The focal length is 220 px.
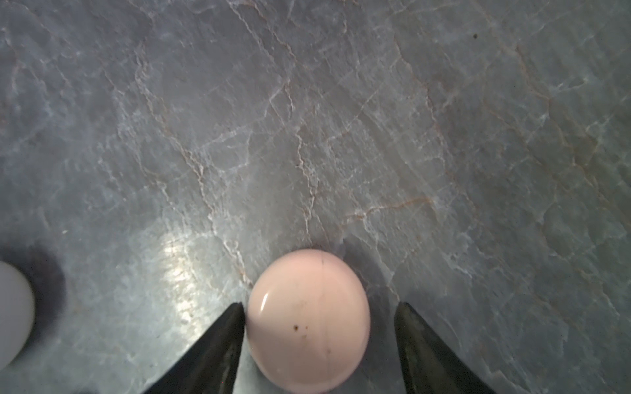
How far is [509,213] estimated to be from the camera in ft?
0.353

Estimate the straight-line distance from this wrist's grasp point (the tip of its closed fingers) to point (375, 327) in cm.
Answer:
2.9

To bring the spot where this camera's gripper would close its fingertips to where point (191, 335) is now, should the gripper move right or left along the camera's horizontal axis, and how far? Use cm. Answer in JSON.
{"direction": "left", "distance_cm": 5.7}

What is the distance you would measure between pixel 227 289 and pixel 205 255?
0.060 feet

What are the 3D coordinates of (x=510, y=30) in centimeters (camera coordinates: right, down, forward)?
(10.3, -8.0, 11.9)

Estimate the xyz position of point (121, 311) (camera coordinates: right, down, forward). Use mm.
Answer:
(-91, 53, 102)

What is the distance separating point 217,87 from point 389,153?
9.4cm

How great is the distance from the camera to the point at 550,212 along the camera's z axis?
10.8 cm

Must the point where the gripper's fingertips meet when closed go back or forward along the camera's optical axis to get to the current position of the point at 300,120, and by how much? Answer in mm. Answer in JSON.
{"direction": "forward", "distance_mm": 18}

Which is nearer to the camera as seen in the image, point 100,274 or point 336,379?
point 336,379

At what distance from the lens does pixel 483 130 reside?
0.112 meters

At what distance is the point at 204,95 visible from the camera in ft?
0.373

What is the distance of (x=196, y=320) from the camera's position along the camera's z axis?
0.101m

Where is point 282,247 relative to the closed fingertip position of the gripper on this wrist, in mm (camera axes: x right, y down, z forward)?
(-16, -24, 11)

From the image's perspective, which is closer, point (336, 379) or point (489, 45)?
point (336, 379)

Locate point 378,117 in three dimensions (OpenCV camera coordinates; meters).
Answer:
(0.030, -0.034, 0.113)

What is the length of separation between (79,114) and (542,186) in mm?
235

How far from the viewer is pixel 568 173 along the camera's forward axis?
110mm

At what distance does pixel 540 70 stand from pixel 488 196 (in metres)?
0.071

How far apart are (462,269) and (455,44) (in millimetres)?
109

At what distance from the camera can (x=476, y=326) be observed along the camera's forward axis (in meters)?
0.102

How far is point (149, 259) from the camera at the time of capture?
10.4 cm

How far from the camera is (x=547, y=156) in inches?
4.37

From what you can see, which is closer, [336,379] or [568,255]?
[336,379]
